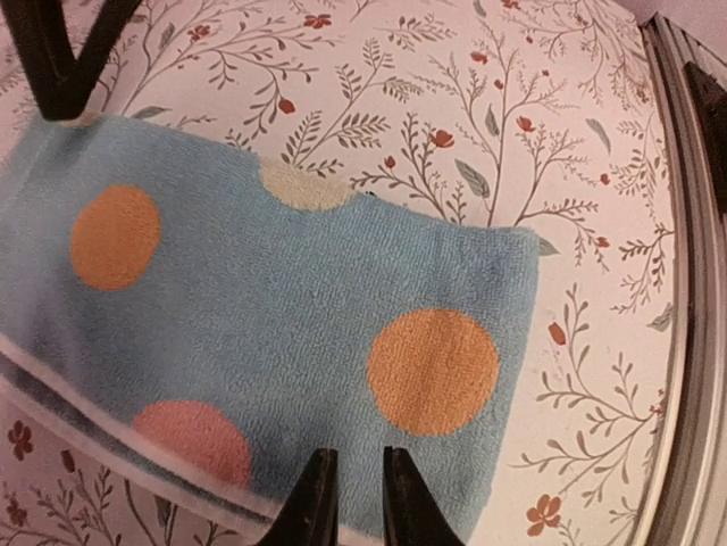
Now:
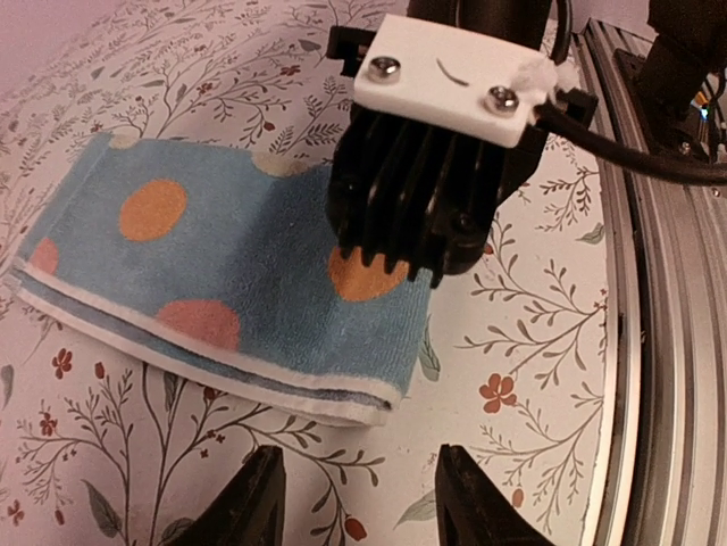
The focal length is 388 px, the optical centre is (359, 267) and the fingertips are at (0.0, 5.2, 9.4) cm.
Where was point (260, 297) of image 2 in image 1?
[276, 413]
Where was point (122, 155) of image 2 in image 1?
[76, 138]
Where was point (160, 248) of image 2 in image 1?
[128, 308]
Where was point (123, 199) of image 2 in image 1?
[75, 212]
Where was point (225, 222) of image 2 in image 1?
[218, 277]
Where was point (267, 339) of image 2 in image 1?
[288, 479]
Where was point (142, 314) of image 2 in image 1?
[112, 416]
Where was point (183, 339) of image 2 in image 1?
[172, 462]
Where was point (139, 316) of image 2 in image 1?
[107, 417]
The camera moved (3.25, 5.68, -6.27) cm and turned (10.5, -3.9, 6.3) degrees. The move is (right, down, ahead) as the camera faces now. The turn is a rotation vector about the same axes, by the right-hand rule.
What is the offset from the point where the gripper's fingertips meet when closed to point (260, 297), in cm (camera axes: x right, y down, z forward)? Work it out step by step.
Match in image 1: (276, 413)
Lens distortion: small
Without the rotation = (276, 413) rotated by (-10.5, 3.9, -6.3) degrees = (319, 507)
Disparity in y = 507 - 297 = 210 px
Pixels from centre = 507 - 267 = 240 px
Depth = (focal length * move down - pixels from centre * move ahead) / disparity = (388 * 5.68 - 240 * (-6.27)) / 210 = (2203.84 - (-1504.8)) / 210 = 3708.64 / 210 = 17.7 cm
Right of the camera = (x - centre x) * depth / focal length = (260 - 359) * 17.7 / 388 = -4.5 cm
Down from the camera = (y - centre y) * depth / focal length = (297 - 267) * 17.7 / 388 = 1.4 cm
From the fingertips = (right, down, depth) - fingertips = (-4.5, 1.4, 17.7) - (0.0, 5.2, 9.4) = (-4.5, -3.8, 8.3) cm
Between the fingers? no
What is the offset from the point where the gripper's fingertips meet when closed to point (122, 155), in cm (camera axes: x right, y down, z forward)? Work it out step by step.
Match in image 1: (76, 138)
Lens distortion: large, but it has little effect on this depth
Without the rotation = (76, 138) rotated by (-10.5, 3.9, -6.3) degrees = (116, 245)
Disparity in y = 245 - 155 = 90 px
Pixels from centre = 245 - 267 = -22 px
Depth = (focal length * move down - pixels from centre * move ahead) / disparity = (388 * 5.68 - (-22) * (-6.27)) / 90 = (2203.84 - 137.94) / 90 = 2065.9 / 90 = 23.0 cm
Right of the camera ~ -16.8 cm
Down from the camera ~ -7.9 cm
From the fingertips = (right, down, depth) - fingertips = (-16.8, -7.9, 23.0) - (0.0, 5.2, 9.4) = (-16.8, -13.1, 13.6) cm
Between the fingers? no
